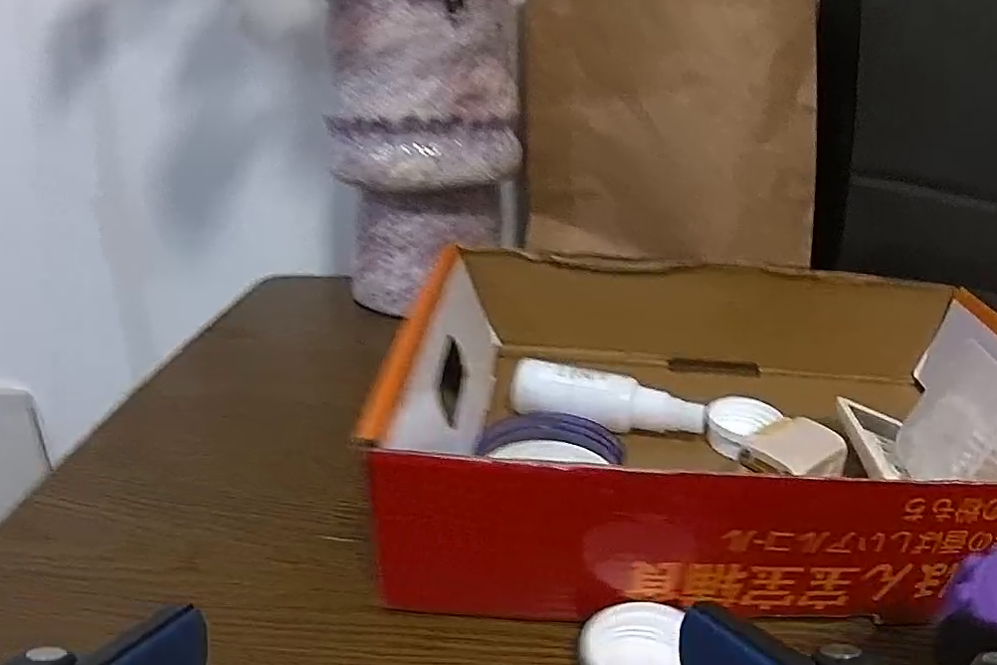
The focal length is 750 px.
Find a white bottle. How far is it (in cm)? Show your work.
Pixel: (617, 401)
Endpoints: (512, 382), (705, 419)
Apparent size = √((705 − 512)² + (419 − 382)²) = 197 px
Real size ≈ 9.9 cm
Distance = focal length × real size ÷ apparent size = 750 × 9.9 ÷ 197 = 37.7 cm
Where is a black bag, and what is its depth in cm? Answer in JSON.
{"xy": [982, 55], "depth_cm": 34.4}
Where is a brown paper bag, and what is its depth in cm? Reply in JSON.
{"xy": [667, 64], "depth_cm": 44.4}
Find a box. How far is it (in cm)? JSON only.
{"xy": [468, 536], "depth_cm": 24.2}
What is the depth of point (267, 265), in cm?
64.5
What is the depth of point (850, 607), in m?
0.241
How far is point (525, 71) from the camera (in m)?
0.498
